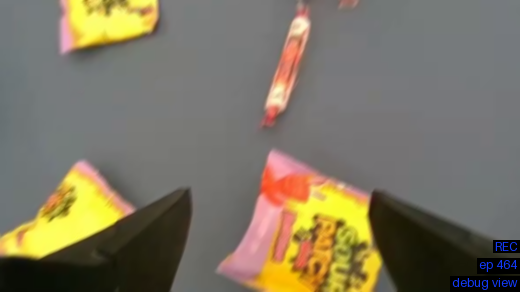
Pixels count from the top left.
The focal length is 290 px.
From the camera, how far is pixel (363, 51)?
Pixel (363, 51) sits about 18.2 centimeters away.
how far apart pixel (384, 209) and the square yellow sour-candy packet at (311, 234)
My estimate is 5.2 centimeters.
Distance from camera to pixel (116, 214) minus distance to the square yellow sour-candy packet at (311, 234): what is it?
2.7 centimeters more distance.
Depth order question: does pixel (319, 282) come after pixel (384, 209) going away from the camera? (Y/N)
Y
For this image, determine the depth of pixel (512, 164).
The depth is 15.3 centimeters.
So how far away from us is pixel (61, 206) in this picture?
About 16.7 centimeters.
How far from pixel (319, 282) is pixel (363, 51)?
It comes to 13.8 centimeters.
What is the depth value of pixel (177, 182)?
Depth: 17.6 centimeters.
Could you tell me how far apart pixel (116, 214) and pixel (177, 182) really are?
Roughly 4.0 centimeters.
